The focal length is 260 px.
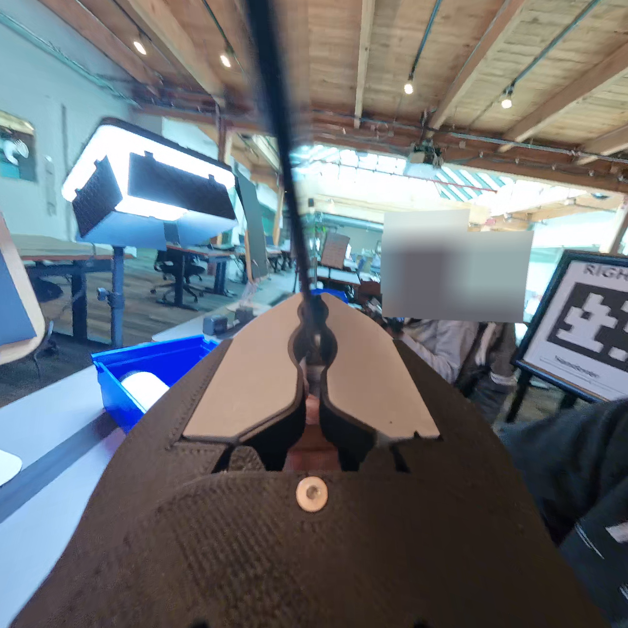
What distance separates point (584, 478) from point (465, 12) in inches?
156.65

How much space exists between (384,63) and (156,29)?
9.193ft

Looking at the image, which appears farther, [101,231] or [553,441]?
[101,231]

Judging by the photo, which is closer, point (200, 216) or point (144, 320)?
point (200, 216)

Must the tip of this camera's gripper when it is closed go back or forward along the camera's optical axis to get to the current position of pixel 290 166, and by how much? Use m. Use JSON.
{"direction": "back", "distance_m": 0.082}

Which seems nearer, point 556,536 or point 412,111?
point 556,536

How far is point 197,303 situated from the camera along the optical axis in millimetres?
3686

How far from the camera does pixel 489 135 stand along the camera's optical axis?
444.2cm

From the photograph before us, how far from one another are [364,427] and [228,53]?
522.2cm

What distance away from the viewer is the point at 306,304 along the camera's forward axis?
112mm

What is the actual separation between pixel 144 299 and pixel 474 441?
401.8 cm

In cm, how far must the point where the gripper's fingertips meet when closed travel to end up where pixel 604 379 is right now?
74.7

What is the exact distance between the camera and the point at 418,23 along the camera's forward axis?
2.748 meters

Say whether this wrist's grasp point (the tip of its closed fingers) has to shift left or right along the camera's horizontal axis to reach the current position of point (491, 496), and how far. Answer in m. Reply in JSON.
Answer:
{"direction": "right", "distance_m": 0.036}

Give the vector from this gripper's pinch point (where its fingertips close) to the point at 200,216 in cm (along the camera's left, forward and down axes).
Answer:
(25.7, 45.3, -21.2)

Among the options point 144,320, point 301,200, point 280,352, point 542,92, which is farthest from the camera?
point 542,92

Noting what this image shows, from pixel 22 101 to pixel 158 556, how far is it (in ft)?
19.776

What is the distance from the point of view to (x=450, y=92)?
139.31 inches

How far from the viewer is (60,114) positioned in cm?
401.2

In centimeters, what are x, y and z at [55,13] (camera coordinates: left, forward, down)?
(350.1, 356.3, -406.3)

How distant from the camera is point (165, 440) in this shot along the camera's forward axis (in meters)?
0.062

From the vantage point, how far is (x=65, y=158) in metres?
4.195

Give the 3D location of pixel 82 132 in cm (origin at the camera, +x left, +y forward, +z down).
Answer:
(383.5, 436.0, -300.1)

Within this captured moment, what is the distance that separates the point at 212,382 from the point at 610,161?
6.737 meters

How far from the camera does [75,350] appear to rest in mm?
1962

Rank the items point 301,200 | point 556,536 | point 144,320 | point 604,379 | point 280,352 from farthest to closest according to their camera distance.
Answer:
point 144,320 → point 604,379 → point 556,536 → point 280,352 → point 301,200

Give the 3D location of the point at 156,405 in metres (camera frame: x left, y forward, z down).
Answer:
(0.042, 0.071, 0.025)
